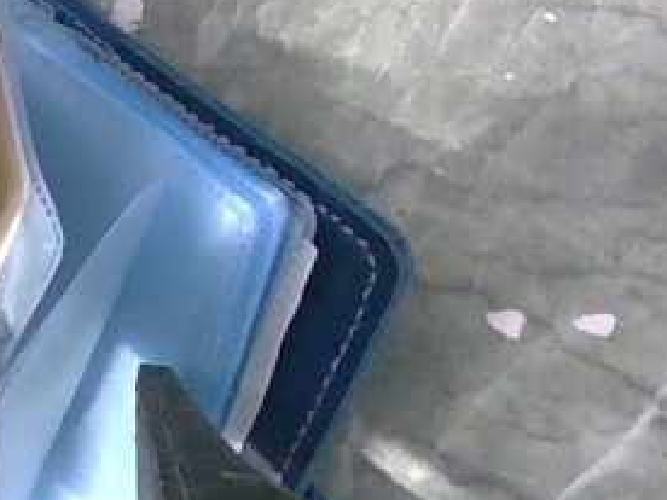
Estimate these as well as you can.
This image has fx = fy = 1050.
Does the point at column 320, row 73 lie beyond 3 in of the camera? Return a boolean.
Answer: True
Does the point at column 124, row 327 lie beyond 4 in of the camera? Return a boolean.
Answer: True
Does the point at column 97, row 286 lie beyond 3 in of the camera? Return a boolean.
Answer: True
